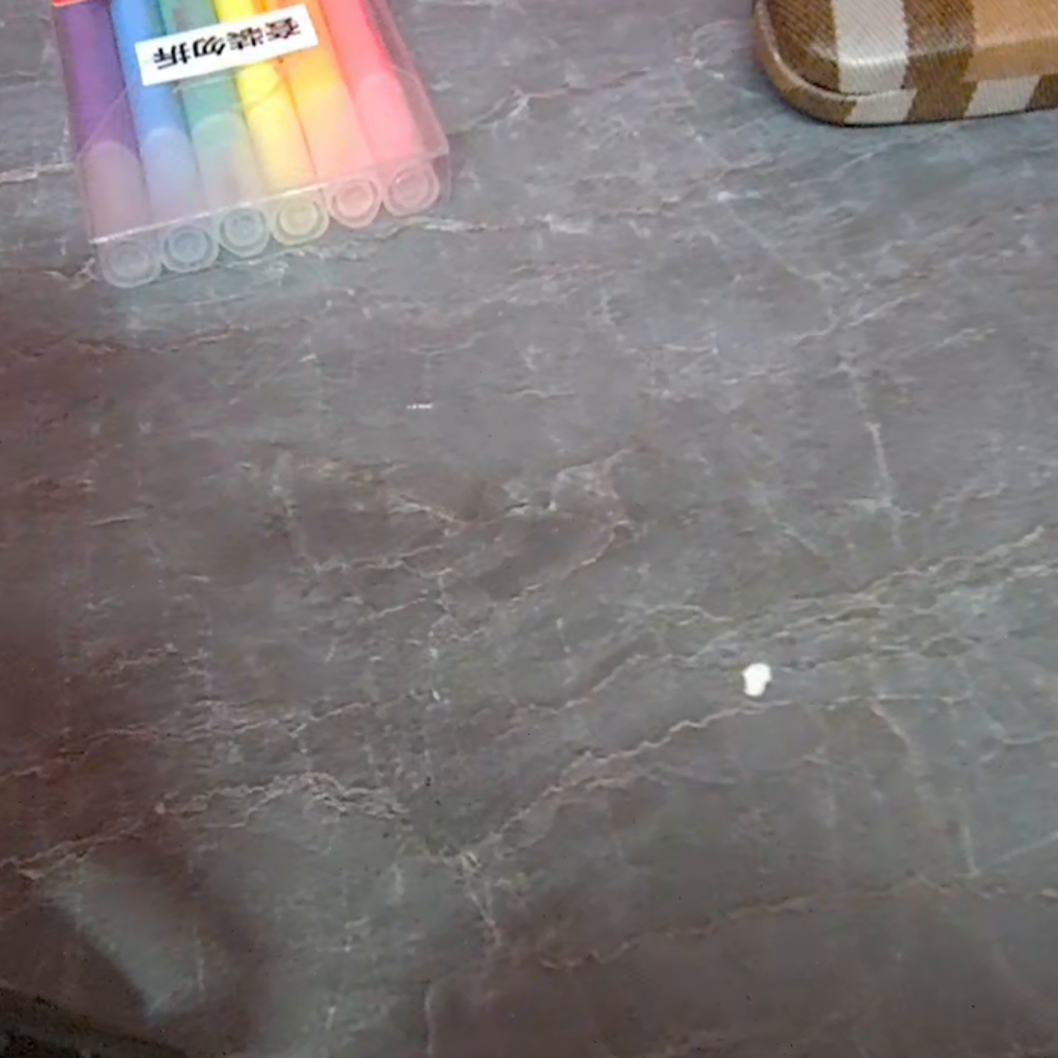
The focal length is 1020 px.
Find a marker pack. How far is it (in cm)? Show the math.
Pixel: (255, 130)
Edge pixels: (70, 114), (397, 35)
Span in pixels = sqrt((397 - 70)^2 + (114 - 35)^2) = 336 px
Physical span ≈ 9.4 cm
Depth = focal length * physical span / span in pixels = 1020 * 9.4 / 336 = 28.5 cm
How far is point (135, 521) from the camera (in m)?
0.237
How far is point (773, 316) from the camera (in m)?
0.255
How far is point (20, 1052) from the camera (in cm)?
13.7
